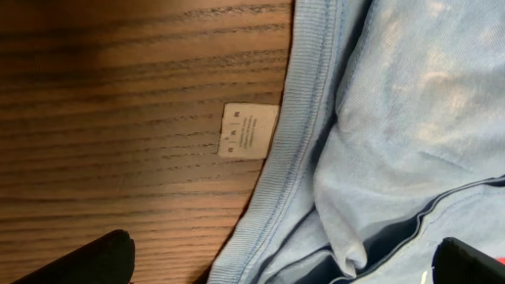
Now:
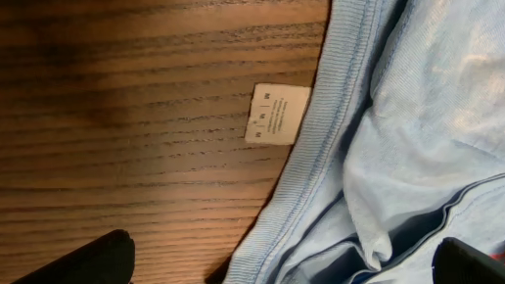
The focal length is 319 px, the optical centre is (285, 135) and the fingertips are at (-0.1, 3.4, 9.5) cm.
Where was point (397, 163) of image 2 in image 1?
[366, 174]
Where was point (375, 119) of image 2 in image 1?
[341, 134]
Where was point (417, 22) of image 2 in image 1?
[372, 45]
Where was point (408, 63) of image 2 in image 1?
[368, 82]
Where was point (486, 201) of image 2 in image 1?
[459, 209]
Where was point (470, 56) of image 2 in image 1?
[431, 73]
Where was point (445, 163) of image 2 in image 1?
[414, 173]
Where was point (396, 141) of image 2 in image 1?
[364, 154]
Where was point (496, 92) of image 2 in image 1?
[457, 107]
